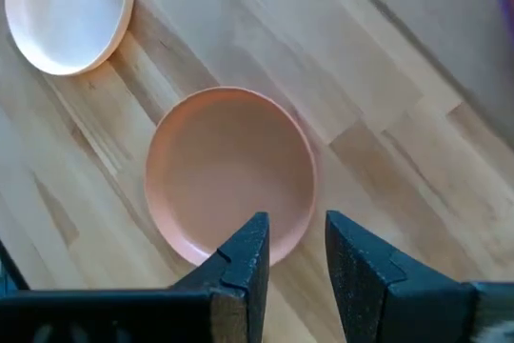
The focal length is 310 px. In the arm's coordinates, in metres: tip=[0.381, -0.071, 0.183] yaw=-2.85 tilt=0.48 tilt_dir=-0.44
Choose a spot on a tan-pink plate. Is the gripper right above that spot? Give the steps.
Tan-pink plate: at (231, 165)
Where the gripper would land: (352, 184)
Gap right in the image ~ -0.122 m
Gap up in the image ~ 0.017 m
Image right, in the arm's axes = (cos(yaw), sin(yaw)) = (cos(-2.85), sin(-2.85)) = (-0.958, -0.287)
Image up, in the arm's axes = (-sin(yaw), cos(yaw)) = (0.287, -0.958)
Move = gap right * image right + gap up * image up = -0.122 * (-0.958, -0.287) + 0.017 * (0.287, -0.958) = (0.122, 0.019) m
Goal = tip + move = (0.381, -0.071) + (0.122, 0.019) = (0.503, -0.052) m
Distance to move = sqrt(0.122**2 + 0.019**2) = 0.123 m
Lined up (within 0.02 m)? 0.123 >= 0.02, so no
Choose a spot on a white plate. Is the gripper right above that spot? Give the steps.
White plate: at (67, 31)
Where the gripper would land: (352, 184)
Gap right in the image ~ -0.341 m
Gap up in the image ~ 0.179 m
Image right, in the arm's axes = (cos(yaw), sin(yaw)) = (cos(-2.85), sin(-2.85)) = (-0.958, -0.287)
Image up, in the arm's axes = (-sin(yaw), cos(yaw)) = (0.287, -0.958)
Move = gap right * image right + gap up * image up = -0.341 * (-0.958, -0.287) + 0.179 * (0.287, -0.958) = (0.378, -0.074) m
Goal = tip + move = (0.381, -0.071) + (0.378, -0.074) = (0.759, -0.145) m
Distance to move = sqrt(0.378**2 + (-0.074)**2) = 0.385 m
Lined up (within 0.02 m)? 0.385 >= 0.02, so no
